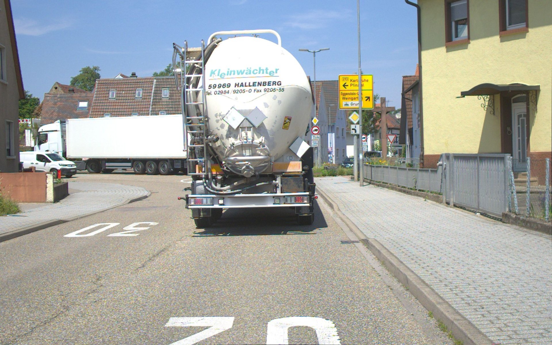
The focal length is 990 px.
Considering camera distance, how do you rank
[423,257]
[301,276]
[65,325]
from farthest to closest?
1. [423,257]
2. [301,276]
3. [65,325]

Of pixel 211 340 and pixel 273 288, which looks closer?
pixel 211 340

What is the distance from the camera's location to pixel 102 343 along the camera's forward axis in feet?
26.2

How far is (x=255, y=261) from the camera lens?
14158 mm

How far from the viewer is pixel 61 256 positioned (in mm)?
15379

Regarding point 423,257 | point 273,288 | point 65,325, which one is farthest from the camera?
point 423,257

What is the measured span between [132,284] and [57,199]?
69.4 feet

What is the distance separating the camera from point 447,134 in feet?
110

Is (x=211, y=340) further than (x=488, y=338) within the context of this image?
Yes

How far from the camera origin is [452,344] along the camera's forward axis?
7819 millimetres

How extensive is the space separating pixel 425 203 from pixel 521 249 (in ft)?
38.4

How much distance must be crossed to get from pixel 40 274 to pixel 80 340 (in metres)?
4.97

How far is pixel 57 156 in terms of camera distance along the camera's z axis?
66275 millimetres

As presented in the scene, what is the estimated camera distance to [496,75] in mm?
30825

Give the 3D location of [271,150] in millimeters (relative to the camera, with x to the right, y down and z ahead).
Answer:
(-46, -329, 17881)

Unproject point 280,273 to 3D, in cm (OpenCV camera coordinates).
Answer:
(8, 133, 1267)

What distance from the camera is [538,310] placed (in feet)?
28.0

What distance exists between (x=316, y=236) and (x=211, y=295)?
7.61 m

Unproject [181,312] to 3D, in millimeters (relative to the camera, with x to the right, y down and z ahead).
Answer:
(-905, 1384, 9584)

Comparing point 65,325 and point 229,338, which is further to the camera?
point 65,325

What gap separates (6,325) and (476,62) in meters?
25.0

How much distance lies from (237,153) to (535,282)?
8510mm

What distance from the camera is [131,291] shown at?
11038 mm
